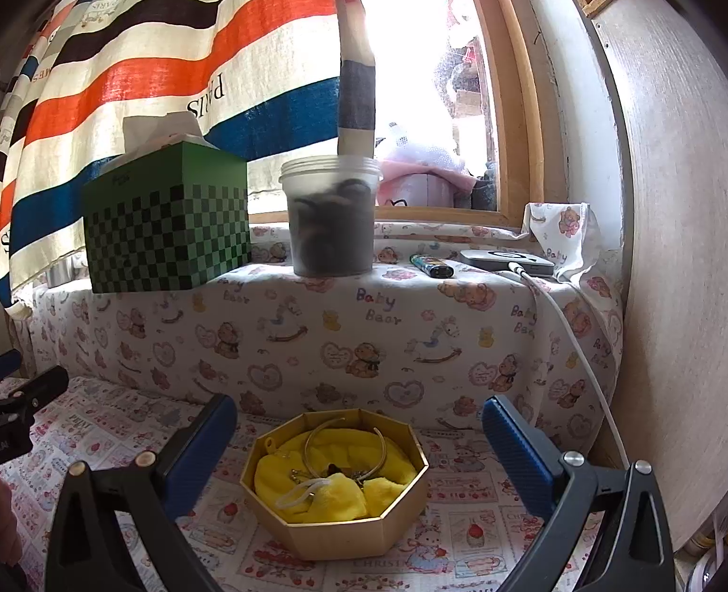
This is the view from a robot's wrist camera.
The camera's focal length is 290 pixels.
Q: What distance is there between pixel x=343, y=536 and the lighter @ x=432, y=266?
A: From pixel x=343, y=536 to the lighter @ x=432, y=266 it is 21.0 centimeters.
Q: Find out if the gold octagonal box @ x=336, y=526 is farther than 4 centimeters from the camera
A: Yes.
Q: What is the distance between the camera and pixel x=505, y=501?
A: The distance between the camera and pixel x=505, y=501 comes out to 16.2 centimeters.
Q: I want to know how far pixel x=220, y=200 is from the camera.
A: The camera sees pixel x=220, y=200 at a depth of 26.0 centimeters.
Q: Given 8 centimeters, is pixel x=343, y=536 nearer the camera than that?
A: No.
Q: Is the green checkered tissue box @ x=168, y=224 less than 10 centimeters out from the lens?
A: No.
